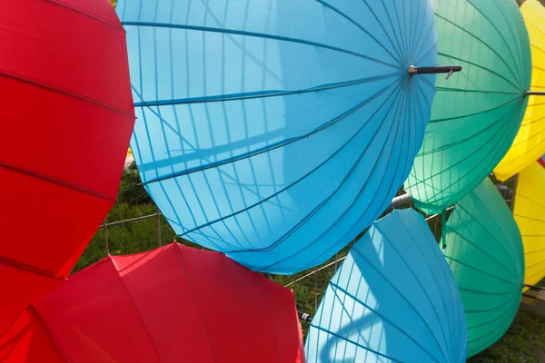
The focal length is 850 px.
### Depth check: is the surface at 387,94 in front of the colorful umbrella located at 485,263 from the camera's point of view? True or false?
true

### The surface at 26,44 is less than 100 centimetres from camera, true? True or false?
false

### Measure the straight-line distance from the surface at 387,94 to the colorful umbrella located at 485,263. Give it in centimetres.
roughly 172.2 centimetres

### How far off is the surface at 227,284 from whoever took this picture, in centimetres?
Looks like 291.3 centimetres.

